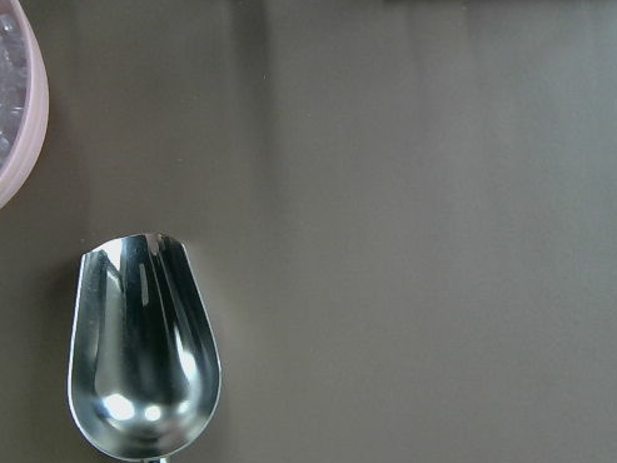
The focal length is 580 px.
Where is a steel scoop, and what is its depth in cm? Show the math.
Location: (143, 381)
Endpoints: (68, 387), (215, 402)
Apparent size = sqrt((215 - 68)^2 + (402 - 387)^2) = 148 px
True size ≈ 9.3 cm
Distance from the camera = focal length * true size / apparent size = 580 * 9.3 / 148 = 36.4 cm
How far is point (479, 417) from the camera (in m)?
0.39
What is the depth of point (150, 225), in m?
0.40
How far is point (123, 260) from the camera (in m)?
0.39
